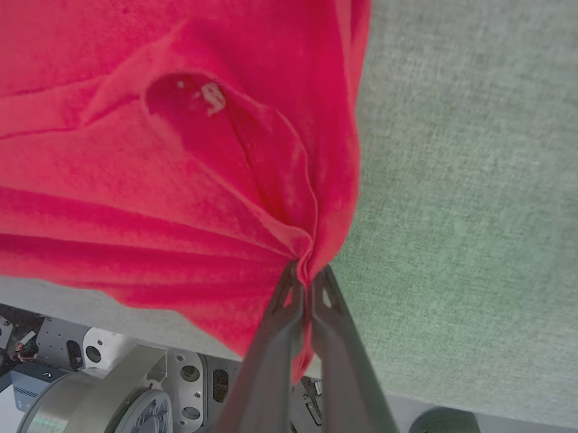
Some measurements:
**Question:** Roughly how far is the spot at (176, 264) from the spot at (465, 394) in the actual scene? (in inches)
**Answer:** 5

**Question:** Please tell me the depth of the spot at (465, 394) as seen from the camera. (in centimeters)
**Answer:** 11

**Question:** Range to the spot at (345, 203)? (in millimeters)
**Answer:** 82

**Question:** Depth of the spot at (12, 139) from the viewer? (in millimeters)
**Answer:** 95

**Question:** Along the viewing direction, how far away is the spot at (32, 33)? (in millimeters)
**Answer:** 82

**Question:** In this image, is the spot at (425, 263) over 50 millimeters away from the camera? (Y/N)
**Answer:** Y

